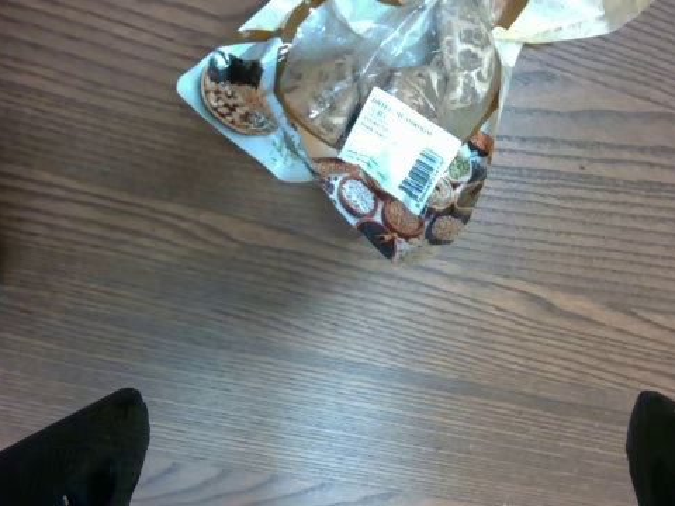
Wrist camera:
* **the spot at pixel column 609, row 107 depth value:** 0.25m
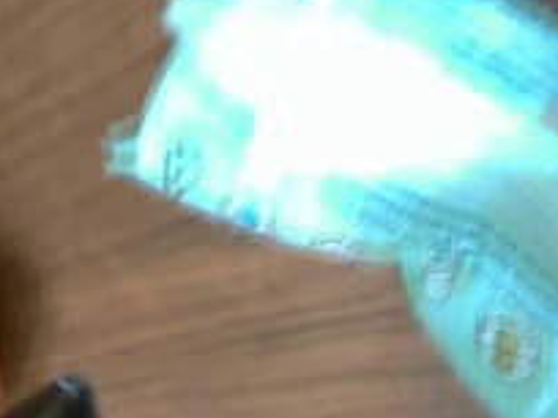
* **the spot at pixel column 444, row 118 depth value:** 0.14m
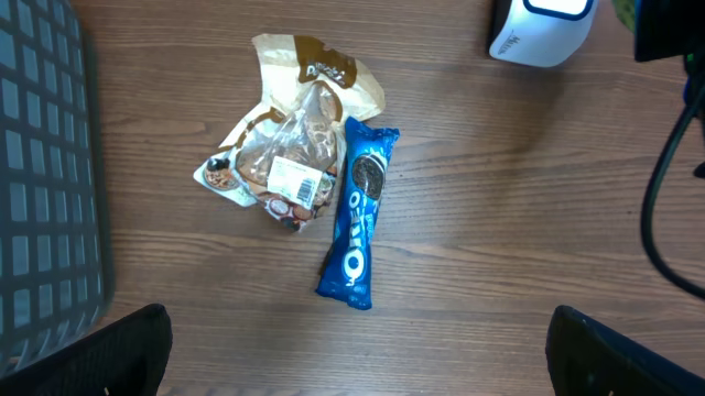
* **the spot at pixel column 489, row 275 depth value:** 0.41m
